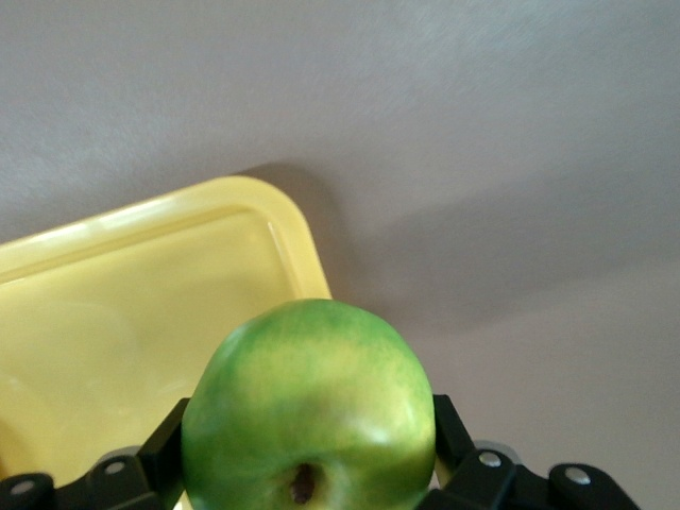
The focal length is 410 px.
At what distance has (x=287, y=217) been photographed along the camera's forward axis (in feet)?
0.656

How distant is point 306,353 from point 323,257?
129mm

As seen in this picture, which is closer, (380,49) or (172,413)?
(172,413)

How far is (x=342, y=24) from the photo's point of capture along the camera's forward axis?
201 millimetres

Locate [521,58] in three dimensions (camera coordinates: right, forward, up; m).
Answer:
(0.090, 0.206, 0.100)

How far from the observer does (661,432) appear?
0.288 m

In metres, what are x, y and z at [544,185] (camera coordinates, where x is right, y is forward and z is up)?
(0.112, 0.228, 0.040)

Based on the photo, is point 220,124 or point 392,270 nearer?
point 220,124

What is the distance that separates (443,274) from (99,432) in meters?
0.245

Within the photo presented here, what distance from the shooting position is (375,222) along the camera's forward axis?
235 millimetres

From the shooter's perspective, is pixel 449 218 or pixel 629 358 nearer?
pixel 449 218

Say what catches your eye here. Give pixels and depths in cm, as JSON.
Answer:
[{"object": "apple", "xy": [308, 409], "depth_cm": 10.8}]

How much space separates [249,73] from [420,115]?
91mm

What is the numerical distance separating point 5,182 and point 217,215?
126 mm

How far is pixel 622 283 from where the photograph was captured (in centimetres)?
24.8

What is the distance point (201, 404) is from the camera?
0.388ft

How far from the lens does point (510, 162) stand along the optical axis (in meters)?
0.223

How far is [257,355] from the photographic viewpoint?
117 millimetres
